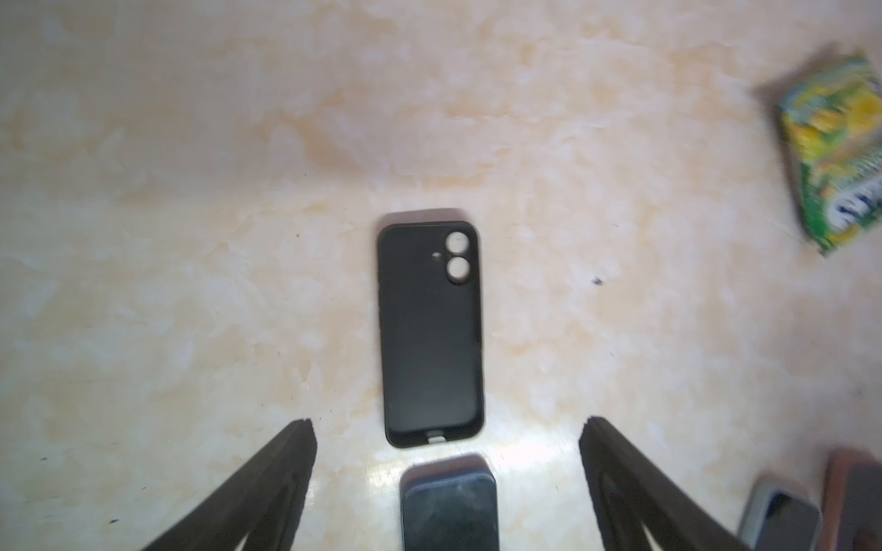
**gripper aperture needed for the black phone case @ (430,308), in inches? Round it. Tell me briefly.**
The black phone case @ (430,308) has a width of 3 in.

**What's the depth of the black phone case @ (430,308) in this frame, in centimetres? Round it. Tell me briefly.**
In camera coordinates, the black phone case @ (430,308) has a depth of 23 cm.

